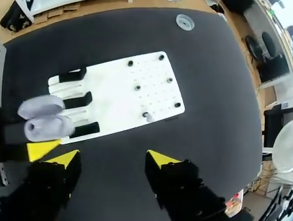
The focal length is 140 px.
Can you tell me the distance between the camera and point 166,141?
31.3cm

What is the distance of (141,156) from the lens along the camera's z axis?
0.30 meters

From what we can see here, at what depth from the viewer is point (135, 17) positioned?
13.32 inches

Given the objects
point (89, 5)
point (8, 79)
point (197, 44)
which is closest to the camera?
point (8, 79)

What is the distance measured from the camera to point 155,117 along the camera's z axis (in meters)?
0.31

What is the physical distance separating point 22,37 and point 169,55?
449 mm

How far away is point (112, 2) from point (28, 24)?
0.98m

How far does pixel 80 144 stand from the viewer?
0.27 m

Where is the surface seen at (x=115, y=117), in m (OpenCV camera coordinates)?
(-0.064, 0.014, 0.288)

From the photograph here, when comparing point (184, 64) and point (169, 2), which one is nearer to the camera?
point (184, 64)

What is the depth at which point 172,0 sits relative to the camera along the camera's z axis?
4.298ft

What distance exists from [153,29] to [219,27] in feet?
0.97

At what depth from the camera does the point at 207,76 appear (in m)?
0.36

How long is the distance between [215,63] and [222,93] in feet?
0.32

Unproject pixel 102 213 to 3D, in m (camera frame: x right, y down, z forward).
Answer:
(-0.091, 0.255, 0.258)

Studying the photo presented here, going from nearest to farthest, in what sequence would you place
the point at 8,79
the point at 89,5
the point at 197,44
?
the point at 8,79, the point at 197,44, the point at 89,5

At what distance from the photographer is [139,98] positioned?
0.997ft

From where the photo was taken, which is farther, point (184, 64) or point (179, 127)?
point (184, 64)

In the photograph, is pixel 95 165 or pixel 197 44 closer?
pixel 95 165

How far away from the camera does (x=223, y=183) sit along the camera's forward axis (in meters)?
0.34

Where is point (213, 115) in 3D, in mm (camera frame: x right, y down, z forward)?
(185, 14, 351)

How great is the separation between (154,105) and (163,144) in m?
0.09

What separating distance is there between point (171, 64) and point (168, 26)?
133 millimetres
